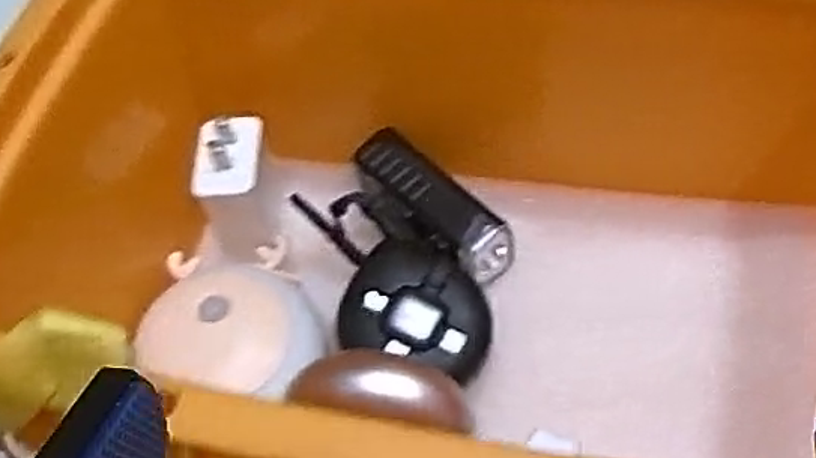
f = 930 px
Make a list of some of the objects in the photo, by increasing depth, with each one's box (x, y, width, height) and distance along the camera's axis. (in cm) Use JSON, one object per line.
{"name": "brown oval object", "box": [287, 350, 185, 84], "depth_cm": 26.9}
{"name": "round black device", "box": [337, 239, 156, 147], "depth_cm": 31.5}

